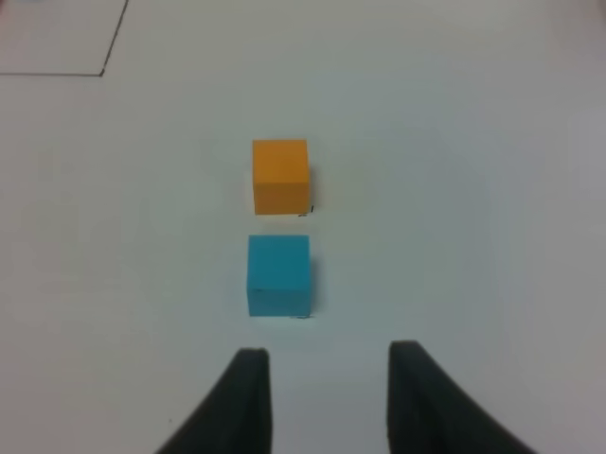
### Find the depth of point (500,346). Report lengths in mm. Number only.
386

### how far point (514,267) from point (395,96)
Report lengths in mm. Number only.
191

### How far back from the lens is point (464,371) in mm? Number only.
375

